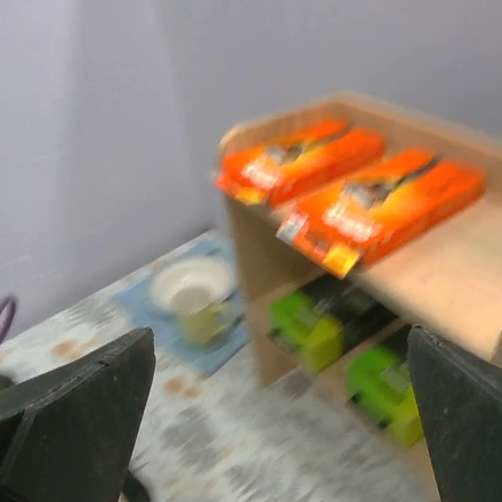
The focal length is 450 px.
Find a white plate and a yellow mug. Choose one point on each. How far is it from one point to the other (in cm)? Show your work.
White plate: at (210, 273), depth ≈ 106.1 cm
Yellow mug: at (202, 318), depth ≈ 84.6 cm
Gap across the image ≈ 9.1 cm
Depth gap = 106.1 - 84.6 = 21.5 cm
Straight-line distance = √(gap across the image² + depth gap²) = √(9.1² + 21.5²) = 23.3 cm
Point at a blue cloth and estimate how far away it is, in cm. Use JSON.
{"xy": [205, 359], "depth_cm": 88.0}
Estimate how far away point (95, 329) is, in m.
0.976
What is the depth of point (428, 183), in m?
0.462
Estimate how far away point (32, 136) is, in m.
0.872
